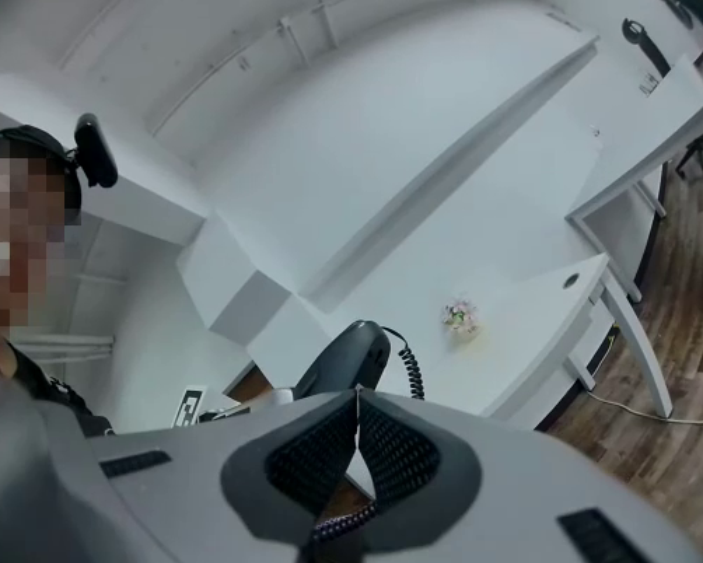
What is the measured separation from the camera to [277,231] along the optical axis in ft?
3.530

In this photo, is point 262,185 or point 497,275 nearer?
point 497,275

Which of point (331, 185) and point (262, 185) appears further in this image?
point (262, 185)

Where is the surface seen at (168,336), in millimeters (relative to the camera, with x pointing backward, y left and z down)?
(-1227, 1305, 389)

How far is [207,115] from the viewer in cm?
126.4

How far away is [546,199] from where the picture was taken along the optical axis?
0.888 m

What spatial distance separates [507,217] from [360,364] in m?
1.205

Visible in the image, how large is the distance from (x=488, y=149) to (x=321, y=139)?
1005 mm

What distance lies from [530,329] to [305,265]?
0.921 meters

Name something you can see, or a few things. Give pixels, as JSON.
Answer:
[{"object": "black coiled cord", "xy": [406, 362]}]

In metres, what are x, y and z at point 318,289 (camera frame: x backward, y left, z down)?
(-1.130, 0.177, 0.041)

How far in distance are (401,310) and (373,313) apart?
0.140 m

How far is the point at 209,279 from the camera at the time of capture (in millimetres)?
926

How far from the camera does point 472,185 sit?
1.016m

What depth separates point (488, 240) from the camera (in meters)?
0.960

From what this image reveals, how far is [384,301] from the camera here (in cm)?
104.1

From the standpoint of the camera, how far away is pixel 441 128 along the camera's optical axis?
94.7 centimetres

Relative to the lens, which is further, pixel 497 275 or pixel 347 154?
pixel 347 154
